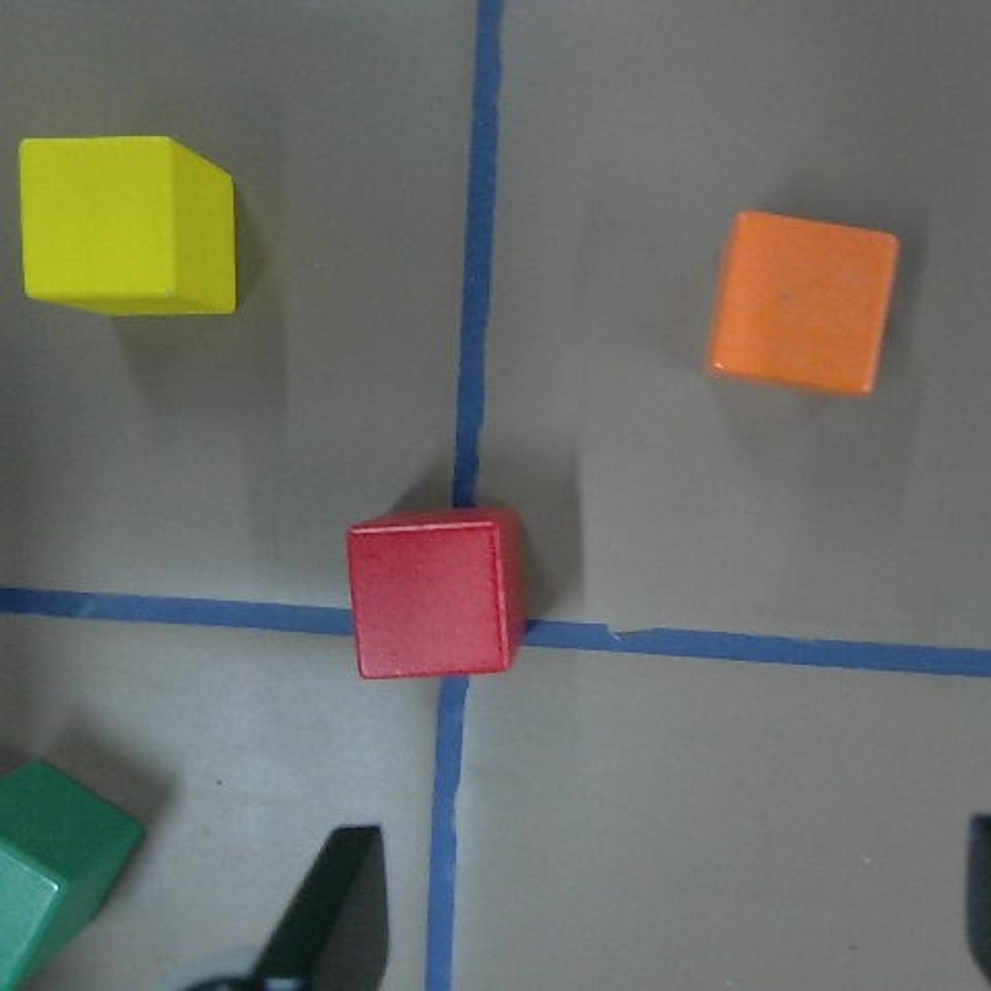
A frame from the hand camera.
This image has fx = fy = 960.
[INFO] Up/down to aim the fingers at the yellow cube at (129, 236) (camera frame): up
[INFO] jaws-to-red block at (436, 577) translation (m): left 0.063; up 0.017; forward 0.141
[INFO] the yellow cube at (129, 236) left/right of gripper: left
